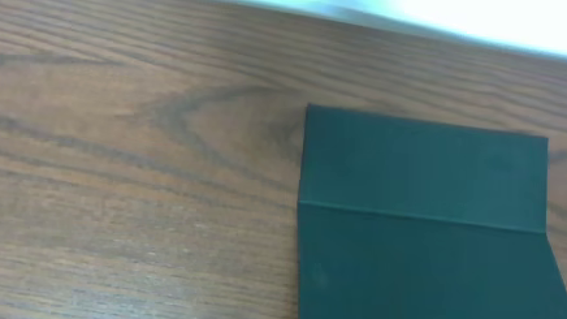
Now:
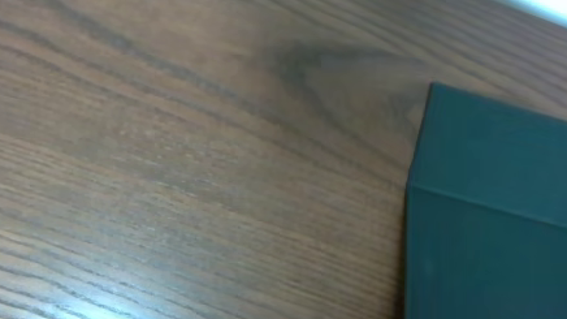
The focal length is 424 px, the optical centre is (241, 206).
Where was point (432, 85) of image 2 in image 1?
[308, 108]
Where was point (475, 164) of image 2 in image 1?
[363, 175]
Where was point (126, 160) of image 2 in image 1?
[27, 233]
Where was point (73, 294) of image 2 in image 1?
out of view
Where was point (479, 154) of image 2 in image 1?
[365, 165]
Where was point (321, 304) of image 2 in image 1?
out of view
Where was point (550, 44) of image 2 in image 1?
[410, 54]
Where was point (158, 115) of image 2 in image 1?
[51, 184]
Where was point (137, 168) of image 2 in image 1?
[38, 238]
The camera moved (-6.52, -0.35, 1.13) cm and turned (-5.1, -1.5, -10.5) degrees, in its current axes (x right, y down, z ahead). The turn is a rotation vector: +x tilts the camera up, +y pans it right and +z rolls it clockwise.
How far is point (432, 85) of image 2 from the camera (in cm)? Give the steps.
In image 1: (308, 108)
Lens distortion: small
With the camera's turn undone = (308, 108) rotated by (5.1, 1.5, 10.5) degrees = (342, 82)
Parallax in x = 342 - 432 = -90 px
Pixels from centre = 342 - 241 = 101 px
Depth = (focal length * move right - pixels from centre * move ahead) / parallax = (424 * (-6.52) - 101 * 1.13) / (-90) = (-2764.48 - 114.13) / (-90) = -2878.61 / (-90) = 32.0 cm
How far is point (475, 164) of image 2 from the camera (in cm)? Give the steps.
In image 1: (363, 175)
Lens distortion: small
With the camera's turn undone = (363, 175) rotated by (5.1, 1.5, 10.5) degrees = (383, 161)
Parallax in x = 383 - 475 = -92 px
Pixels from centre = 383 - 241 = 142 px
Depth = (focal length * move right - pixels from centre * move ahead) / parallax = (424 * (-6.52) - 142 * 1.13) / (-92) = (-2764.48 - 160.46) / (-92) = -2924.94 / (-92) = 31.8 cm
